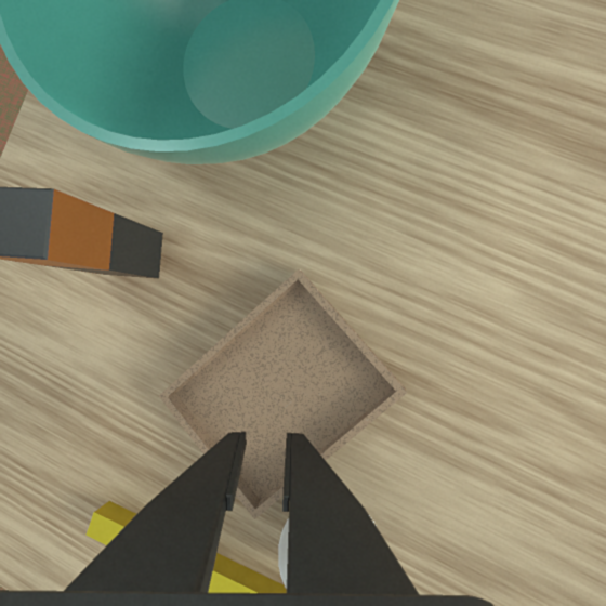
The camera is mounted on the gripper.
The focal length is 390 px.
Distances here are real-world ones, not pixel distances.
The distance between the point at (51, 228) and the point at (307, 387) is 4 inches.
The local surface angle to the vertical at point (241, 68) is 90°.
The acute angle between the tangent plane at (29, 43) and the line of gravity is 8°.
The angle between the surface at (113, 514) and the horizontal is 89°.
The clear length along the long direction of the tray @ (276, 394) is 3 inches.
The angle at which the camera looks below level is 81°.
